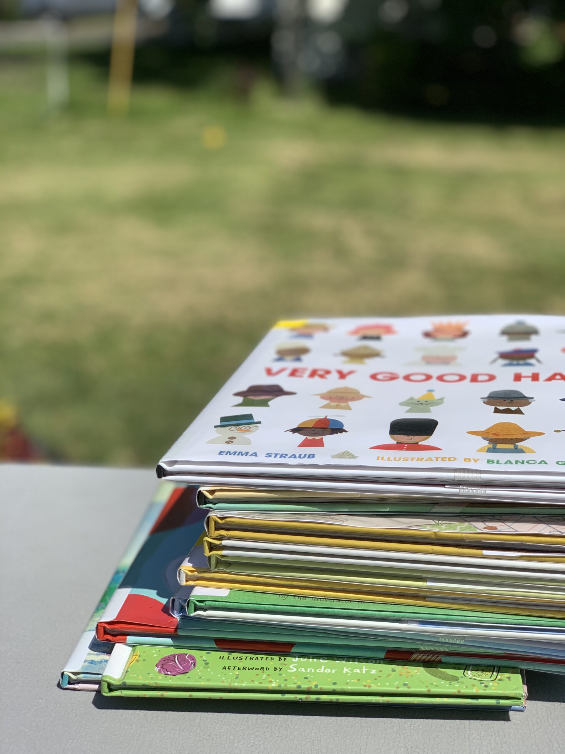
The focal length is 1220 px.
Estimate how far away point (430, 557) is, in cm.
63.8
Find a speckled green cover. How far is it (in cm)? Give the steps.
Position in the image: (307, 678)
Opposite edges: (108, 672), (523, 690)
Size in pixels = √((523 − 108)² + (690 − 672)²) = 415 px
True size ≈ 22.5 cm
Depth = focal length × true size / size in pixels = 1220 × 22.5 / 415 = 66.1 cm
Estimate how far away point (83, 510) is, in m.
0.902
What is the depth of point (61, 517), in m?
0.889
